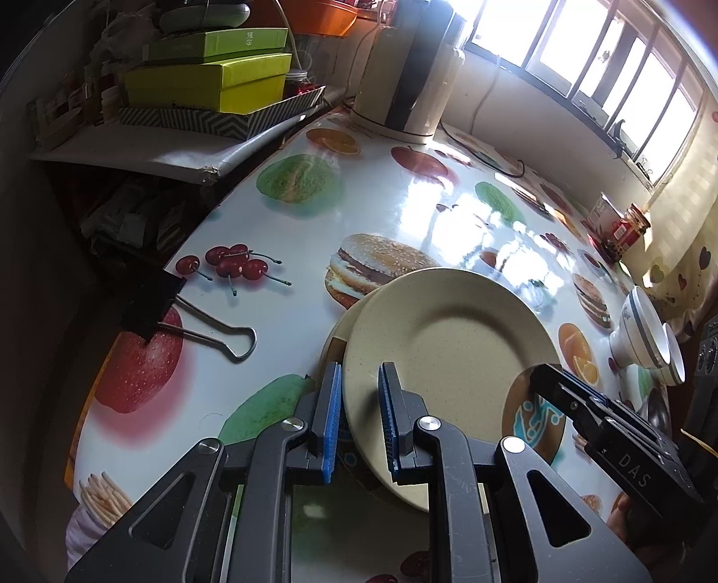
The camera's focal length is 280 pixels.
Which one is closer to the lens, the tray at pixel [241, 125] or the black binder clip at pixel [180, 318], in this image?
The black binder clip.
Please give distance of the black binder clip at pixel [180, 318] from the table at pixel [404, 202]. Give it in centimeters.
22.5 centimeters.
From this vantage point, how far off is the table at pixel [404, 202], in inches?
10.4 inches.
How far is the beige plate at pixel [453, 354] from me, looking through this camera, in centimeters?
14.6 centimeters.
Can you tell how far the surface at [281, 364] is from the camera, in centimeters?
15.1 centimeters.
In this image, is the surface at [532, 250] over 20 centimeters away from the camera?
Yes.
